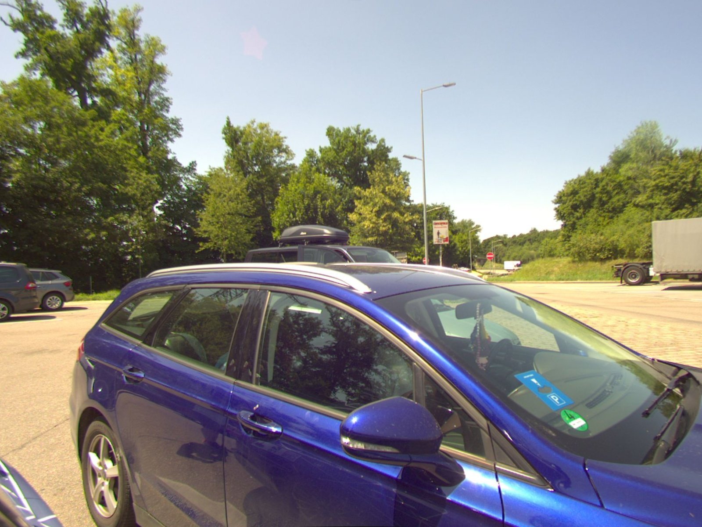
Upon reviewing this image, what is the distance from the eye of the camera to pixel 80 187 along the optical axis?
25545 millimetres

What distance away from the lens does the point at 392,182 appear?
2486 cm

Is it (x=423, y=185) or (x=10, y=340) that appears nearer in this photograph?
(x=10, y=340)

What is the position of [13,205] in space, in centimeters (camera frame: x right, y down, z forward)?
(-1765, -295, 2323)

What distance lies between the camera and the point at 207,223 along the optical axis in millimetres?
33021

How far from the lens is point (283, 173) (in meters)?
56.0

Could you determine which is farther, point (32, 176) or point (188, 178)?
point (188, 178)

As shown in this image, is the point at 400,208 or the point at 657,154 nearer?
the point at 400,208

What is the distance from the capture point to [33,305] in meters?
13.5

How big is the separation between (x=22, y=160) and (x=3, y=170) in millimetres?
1491

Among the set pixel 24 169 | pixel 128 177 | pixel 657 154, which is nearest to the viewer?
pixel 24 169

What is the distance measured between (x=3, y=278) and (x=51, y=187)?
1521cm

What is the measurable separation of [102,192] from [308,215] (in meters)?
14.1

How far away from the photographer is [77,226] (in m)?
25.0

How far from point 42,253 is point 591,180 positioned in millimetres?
49309

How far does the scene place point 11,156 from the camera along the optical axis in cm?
2915

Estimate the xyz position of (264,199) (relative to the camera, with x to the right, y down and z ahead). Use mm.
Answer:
(-10927, -7866, 55717)

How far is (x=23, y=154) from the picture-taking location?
26680mm

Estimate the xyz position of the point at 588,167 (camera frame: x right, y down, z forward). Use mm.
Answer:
(26016, -10154, 47494)

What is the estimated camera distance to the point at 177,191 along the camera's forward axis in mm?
39426

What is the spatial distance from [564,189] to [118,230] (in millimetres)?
43479

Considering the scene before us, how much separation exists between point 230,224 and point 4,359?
25309mm

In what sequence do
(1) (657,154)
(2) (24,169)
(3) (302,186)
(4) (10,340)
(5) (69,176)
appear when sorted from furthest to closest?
(1) (657,154), (3) (302,186), (5) (69,176), (2) (24,169), (4) (10,340)
